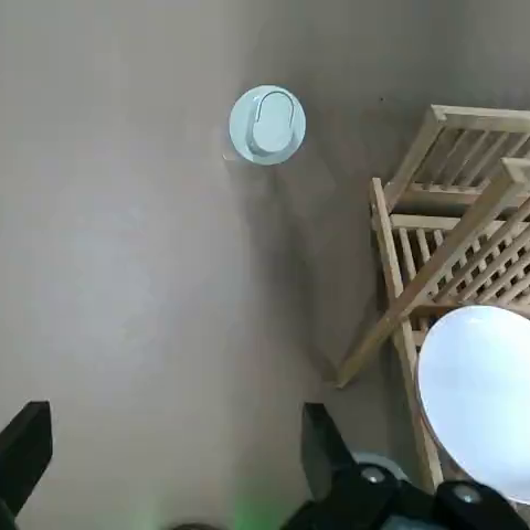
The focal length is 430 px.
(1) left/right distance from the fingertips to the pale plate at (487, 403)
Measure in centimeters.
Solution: right: 29.3 centimetres
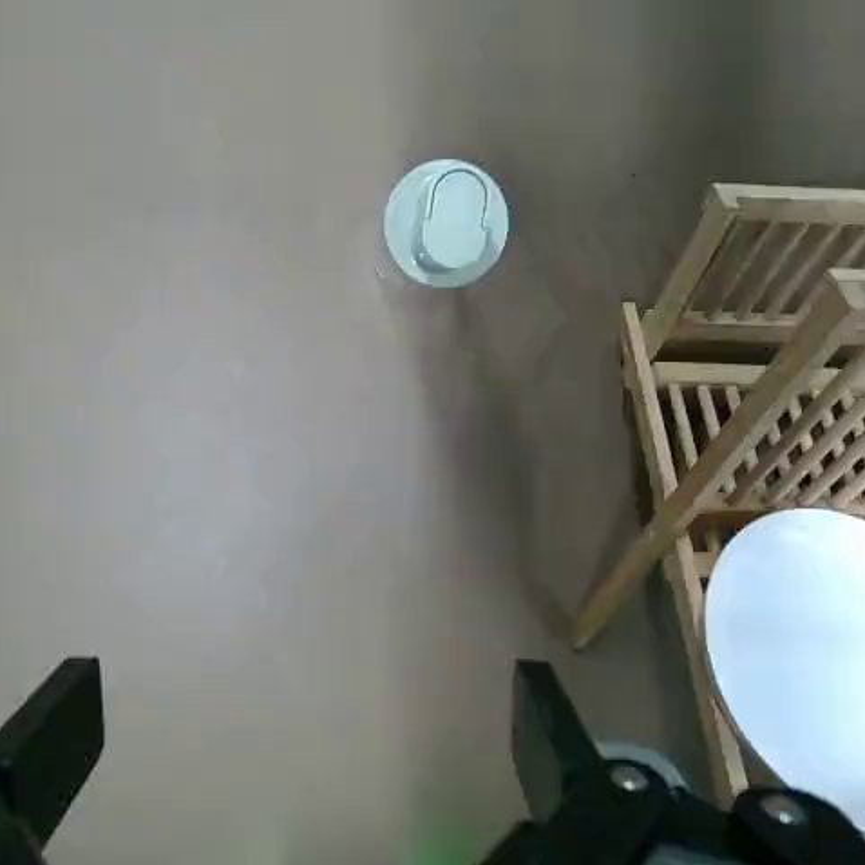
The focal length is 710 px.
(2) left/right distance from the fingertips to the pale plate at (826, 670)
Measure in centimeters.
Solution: right: 29.7 centimetres
